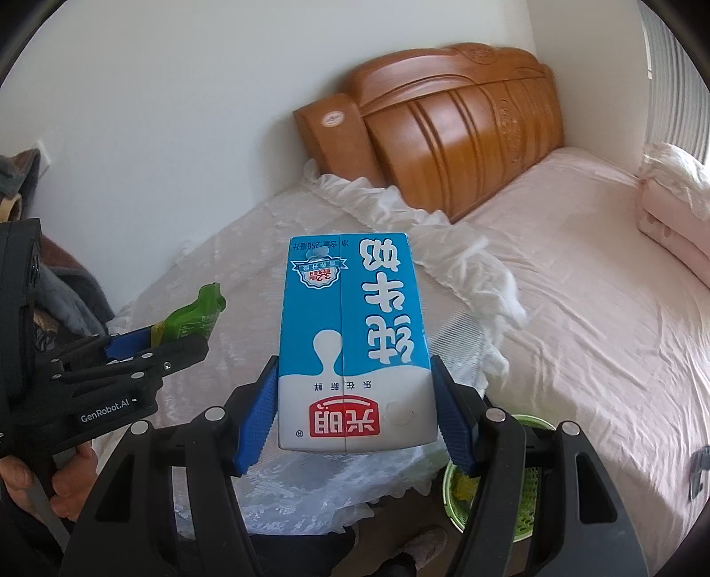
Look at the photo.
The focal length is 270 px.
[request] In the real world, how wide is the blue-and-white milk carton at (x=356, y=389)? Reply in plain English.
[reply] Measured across, the blue-and-white milk carton at (x=356, y=389) comes to 5.5 cm.
